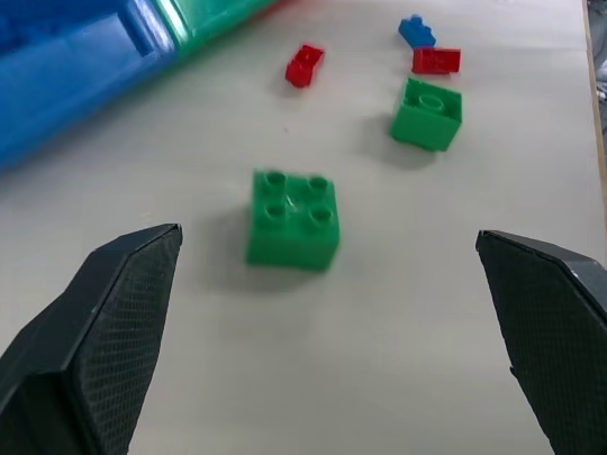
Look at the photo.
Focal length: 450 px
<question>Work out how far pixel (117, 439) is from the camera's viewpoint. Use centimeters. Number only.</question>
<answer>6.8</answer>
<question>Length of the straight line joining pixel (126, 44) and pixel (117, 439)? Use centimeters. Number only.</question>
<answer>15.1</answer>
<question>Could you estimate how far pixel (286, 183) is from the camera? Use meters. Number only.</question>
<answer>0.165</answer>
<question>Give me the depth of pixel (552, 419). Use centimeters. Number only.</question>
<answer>7.5</answer>
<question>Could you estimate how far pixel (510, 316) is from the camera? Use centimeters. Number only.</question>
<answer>8.9</answer>
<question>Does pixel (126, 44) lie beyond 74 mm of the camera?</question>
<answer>yes</answer>
